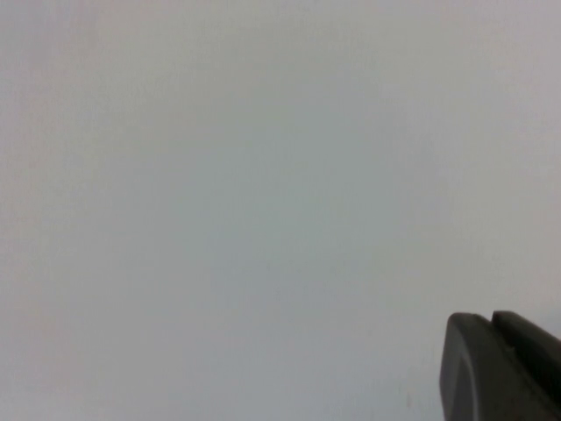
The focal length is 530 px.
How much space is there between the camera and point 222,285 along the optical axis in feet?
1.764

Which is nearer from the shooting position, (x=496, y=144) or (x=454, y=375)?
(x=454, y=375)

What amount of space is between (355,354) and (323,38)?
1.087ft

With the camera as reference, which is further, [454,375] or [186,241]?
[186,241]

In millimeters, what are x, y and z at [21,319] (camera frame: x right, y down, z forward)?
(-255, 102, 533)

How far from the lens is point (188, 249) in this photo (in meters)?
0.520

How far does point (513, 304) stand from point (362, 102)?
281 mm

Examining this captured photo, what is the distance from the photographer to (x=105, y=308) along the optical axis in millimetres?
535

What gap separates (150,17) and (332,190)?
222mm

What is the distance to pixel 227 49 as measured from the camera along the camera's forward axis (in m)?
0.447

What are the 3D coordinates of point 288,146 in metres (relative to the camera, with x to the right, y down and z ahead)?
(0.011, -0.065, 0.486)

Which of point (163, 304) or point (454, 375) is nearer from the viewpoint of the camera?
point (454, 375)

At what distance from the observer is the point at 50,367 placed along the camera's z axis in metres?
0.554

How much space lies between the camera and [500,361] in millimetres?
88

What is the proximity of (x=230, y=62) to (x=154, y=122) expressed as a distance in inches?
3.37

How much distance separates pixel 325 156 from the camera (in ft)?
1.618

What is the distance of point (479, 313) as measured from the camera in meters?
0.572

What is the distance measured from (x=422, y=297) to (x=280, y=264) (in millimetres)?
157

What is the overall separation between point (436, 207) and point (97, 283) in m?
0.343

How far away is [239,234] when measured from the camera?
517 millimetres

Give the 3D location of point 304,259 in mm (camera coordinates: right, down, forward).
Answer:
(28, 42, 533)
